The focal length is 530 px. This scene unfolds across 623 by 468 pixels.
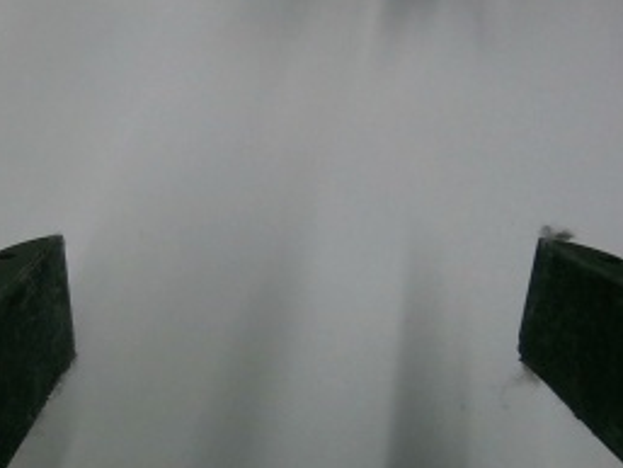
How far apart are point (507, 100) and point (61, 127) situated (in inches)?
6.08

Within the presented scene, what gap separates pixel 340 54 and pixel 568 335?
13.6 centimetres

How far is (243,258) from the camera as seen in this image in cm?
15.3

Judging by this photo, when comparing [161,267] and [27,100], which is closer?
[161,267]

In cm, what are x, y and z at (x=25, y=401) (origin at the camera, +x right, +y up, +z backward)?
(-4.5, -2.6, -7.8)

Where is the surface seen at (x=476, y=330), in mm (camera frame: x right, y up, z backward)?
(43, -26, -146)

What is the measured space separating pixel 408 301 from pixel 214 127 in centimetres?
8.6

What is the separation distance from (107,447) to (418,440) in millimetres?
76

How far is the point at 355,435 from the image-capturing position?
131 millimetres

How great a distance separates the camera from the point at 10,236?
15.2cm

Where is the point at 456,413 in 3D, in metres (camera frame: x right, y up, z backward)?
(0.035, -0.044, -0.136)

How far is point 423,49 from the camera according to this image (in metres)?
0.199

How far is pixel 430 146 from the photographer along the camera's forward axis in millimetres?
177

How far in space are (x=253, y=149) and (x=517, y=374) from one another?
0.101 metres

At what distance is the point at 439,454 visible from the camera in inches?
5.14

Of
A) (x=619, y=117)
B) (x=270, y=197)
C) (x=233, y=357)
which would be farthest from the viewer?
(x=619, y=117)

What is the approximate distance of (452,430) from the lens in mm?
133

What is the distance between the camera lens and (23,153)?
16.7 centimetres

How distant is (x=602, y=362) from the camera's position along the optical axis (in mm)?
87

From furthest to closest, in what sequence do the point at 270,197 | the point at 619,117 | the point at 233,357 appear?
the point at 619,117
the point at 270,197
the point at 233,357

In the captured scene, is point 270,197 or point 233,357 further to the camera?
point 270,197

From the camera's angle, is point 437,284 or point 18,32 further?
point 18,32

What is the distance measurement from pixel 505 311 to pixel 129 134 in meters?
0.129
